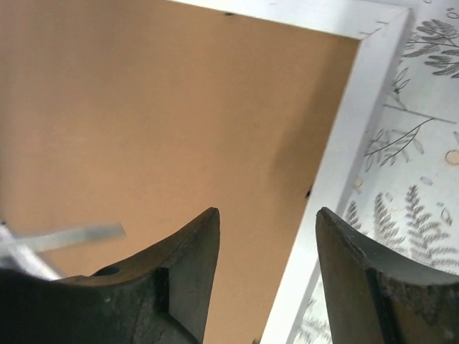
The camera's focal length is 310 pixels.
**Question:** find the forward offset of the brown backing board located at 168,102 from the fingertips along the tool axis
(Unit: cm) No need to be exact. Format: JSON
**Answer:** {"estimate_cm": 12}

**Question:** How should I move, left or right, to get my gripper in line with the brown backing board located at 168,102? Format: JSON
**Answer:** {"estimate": "left"}

